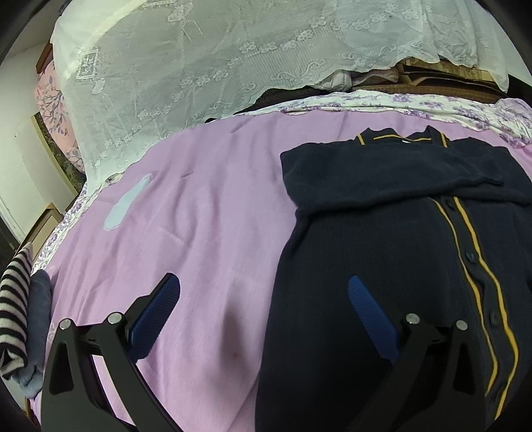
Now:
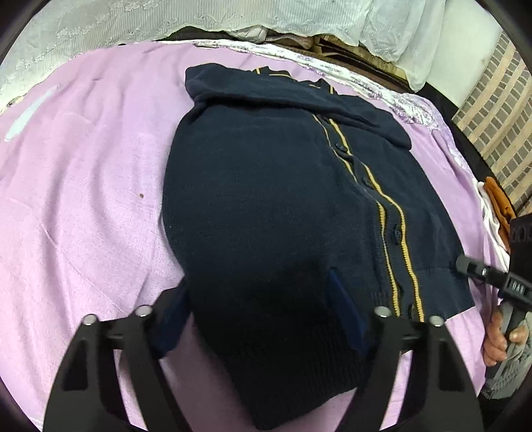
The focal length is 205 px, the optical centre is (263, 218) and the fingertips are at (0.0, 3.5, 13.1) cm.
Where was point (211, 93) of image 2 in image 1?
[314, 206]
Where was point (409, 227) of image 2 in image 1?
out of view
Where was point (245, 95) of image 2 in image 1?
[354, 200]
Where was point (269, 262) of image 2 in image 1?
out of view
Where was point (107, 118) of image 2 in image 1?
[201, 240]
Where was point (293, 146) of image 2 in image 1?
[417, 280]
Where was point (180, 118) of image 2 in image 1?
[281, 247]
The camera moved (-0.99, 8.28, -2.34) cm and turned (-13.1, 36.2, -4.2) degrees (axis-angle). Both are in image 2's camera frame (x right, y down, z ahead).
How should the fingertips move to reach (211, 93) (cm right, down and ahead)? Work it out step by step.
Same point in image 1: (314, 206)
Lens distortion: too large to triangulate
Depth ≈ 19.8 cm
Right of the camera ≈ -5.9 cm
Down from the camera ≈ -14.4 cm
From the fingertips = (right, down, depth) - fingertips = (-5.9, -14.4, 19.8) - (0.0, 3.5, 13.1) = (-5.9, -17.9, 6.7) cm
Would the fingertips close on that exact spot? no
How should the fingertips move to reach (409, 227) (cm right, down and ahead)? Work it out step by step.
Same point in image 1: out of view, so can't triangulate
Depth ≈ 14.4 cm
Right of the camera ≈ 12.6 cm
Down from the camera ≈ 0.8 cm
From the fingertips = (right, down, depth) - fingertips = (12.6, 0.8, 14.4) - (0.0, 3.5, 13.1) = (12.6, -2.7, 1.3) cm
Would the fingertips close on that exact spot? no
